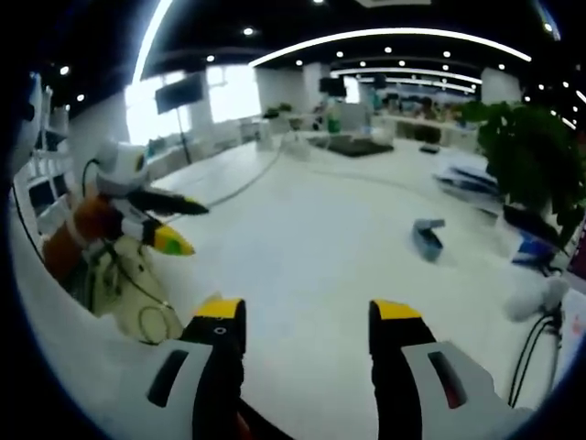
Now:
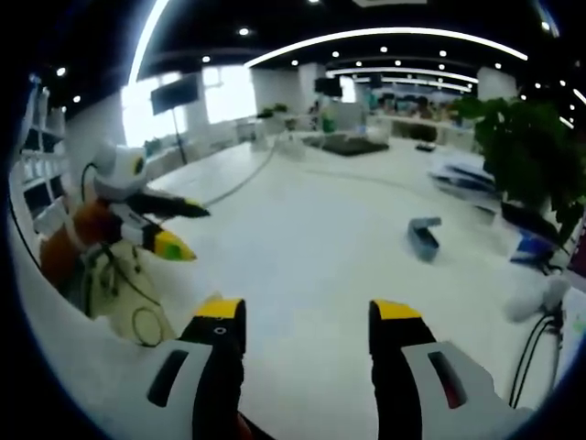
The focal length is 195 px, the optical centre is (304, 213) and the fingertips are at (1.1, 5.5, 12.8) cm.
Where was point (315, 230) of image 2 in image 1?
[322, 230]
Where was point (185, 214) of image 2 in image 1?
[186, 212]
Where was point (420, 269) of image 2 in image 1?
[424, 268]
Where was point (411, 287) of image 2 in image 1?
[415, 286]
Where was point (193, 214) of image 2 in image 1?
[194, 211]
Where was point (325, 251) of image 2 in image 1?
[331, 251]
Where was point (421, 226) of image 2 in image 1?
[425, 227]
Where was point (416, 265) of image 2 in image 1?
[419, 265]
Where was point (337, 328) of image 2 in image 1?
[338, 328]
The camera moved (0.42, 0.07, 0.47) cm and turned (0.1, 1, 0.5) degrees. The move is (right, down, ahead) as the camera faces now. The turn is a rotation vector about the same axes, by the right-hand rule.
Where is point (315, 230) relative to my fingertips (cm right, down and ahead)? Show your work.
Match in image 1: (322, 230)
Lens distortion: small
With the camera's turn undone = (322, 230) rotated by (-0.1, -1, -0.5) degrees = (319, 230)
Disparity in x = 319 − 315 = 4 px, too small to triangulate
Estimated depth ≈ 30.8 cm
Right of the camera = (x − centre x) × depth / focal length = (315 − 304) × 30.8 / 195 = 1.7 cm
Down from the camera = (y − centre y) × depth / focal length = (230 − 213) × 30.8 / 195 = 2.7 cm
From the fingertips = (right, down, depth) − fingertips = (1.7, 2.7, 30.8) − (1.1, 5.5, 12.8) = (0.6, -2.8, 18.0) cm
Between the fingers? no
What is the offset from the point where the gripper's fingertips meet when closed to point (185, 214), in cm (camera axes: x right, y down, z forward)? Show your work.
Match in image 1: (186, 212)
Lens distortion: too large to triangulate
Estimated depth ≈ 26.9 cm
Right of the camera ≈ -19.1 cm
Down from the camera ≈ 0.2 cm
From the fingertips = (right, down, depth) − fingertips = (-19.1, 0.2, 26.9) − (1.1, 5.5, 12.8) = (-20.2, -5.3, 14.1) cm
Between the fingers? no
